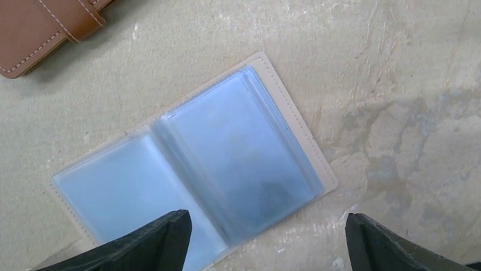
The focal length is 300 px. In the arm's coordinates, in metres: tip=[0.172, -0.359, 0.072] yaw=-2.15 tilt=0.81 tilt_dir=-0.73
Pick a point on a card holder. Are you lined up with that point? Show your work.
Card holder: at (224, 160)
Going straight down, the gripper lands at: (258, 204)
Gap right in the picture ≈ -0.023 m
Gap up in the picture ≈ 0.028 m
Picture right, in the arm's axes = (cos(yaw), sin(yaw)) = (cos(-2.15), sin(-2.15)) = (-0.547, -0.837)
Picture up, in the arm's axes = (-sin(yaw), cos(yaw)) = (0.837, -0.547)
Move = gap right · picture right + gap up · picture up = -0.023 · (-0.547, -0.837) + 0.028 · (0.837, -0.547) = (0.036, 0.004) m
Goal = tip + move = (0.172, -0.359) + (0.036, 0.004) = (0.208, -0.355) m
Distance to move = √(0.036² + 0.004²) = 0.036 m
Lined up (within 0.02 m)? 0.036 ≥ 0.02, so no
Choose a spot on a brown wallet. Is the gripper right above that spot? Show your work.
Brown wallet: at (29, 26)
Going straight down, the gripper lands at: (258, 204)
Gap right in the picture ≈ -0.124 m
Gap up in the picture ≈ 0.099 m
Picture right, in the arm's axes = (cos(yaw), sin(yaw)) = (cos(-2.15), sin(-2.15)) = (-0.547, -0.837)
Picture up, in the arm's axes = (-sin(yaw), cos(yaw)) = (0.837, -0.547)
Move = gap right · picture right + gap up · picture up = -0.124 · (-0.547, -0.837) + 0.099 · (0.837, -0.547) = (0.151, 0.050) m
Goal = tip + move = (0.172, -0.359) + (0.151, 0.050) = (0.323, -0.309) m
Distance to move = √(0.151² + 0.050²) = 0.159 m
Lined up (within 0.02 m)? 0.159 ≥ 0.02, so no
